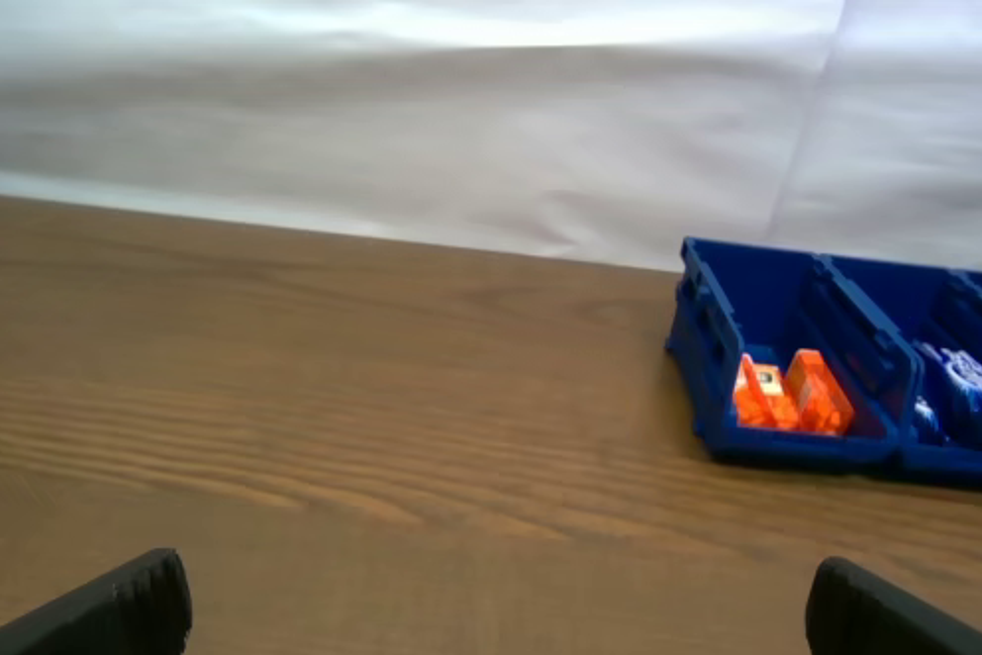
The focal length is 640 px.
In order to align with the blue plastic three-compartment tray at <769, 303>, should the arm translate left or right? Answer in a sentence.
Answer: To reach the blue plastic three-compartment tray at <769, 303>, the hand has to go right.
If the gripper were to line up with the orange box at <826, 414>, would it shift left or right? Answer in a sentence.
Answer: Horizontally, the orange box at <826, 414> is offset from the gripper to the right.
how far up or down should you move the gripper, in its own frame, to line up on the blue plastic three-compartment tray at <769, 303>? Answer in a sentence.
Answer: The gripper's vertical error to the blue plastic three-compartment tray at <769, 303>, expressed in its own frame, is 0.101 m down.
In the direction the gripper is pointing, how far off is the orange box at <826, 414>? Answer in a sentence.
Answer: Moving straight along its axis, the tool tip reaches the level of the orange box at <826, 414> after 0.258 m.
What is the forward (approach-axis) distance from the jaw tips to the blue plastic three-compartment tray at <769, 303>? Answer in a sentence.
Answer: In the gripper's forward direction, the gap from the tips to the blue plastic three-compartment tray at <769, 303> measures 0.382 m.
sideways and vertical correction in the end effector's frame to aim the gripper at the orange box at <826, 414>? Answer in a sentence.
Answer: Aligning the claw with the orange box at <826, 414> in the gripper frame takes 0.181 m right and 0.120 m down.
